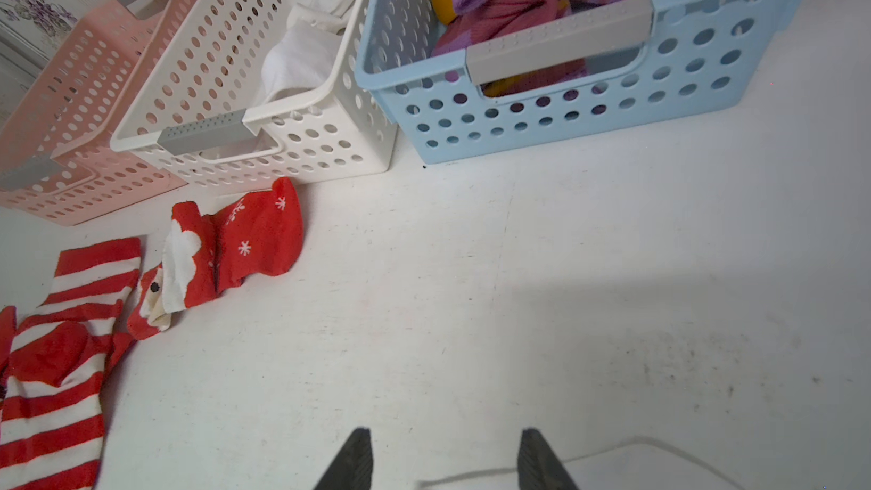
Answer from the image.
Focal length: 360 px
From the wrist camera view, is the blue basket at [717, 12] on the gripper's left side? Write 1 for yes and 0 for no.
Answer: 0
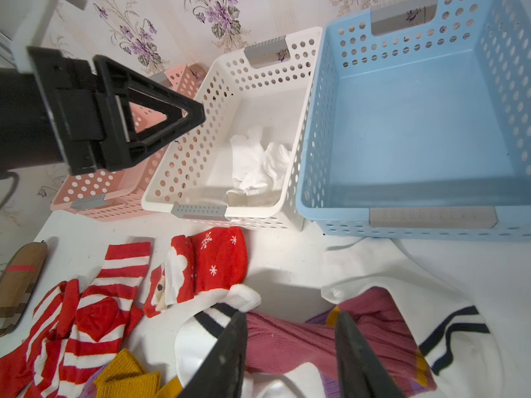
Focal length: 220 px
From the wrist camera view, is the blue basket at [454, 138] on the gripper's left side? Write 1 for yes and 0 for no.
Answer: 0
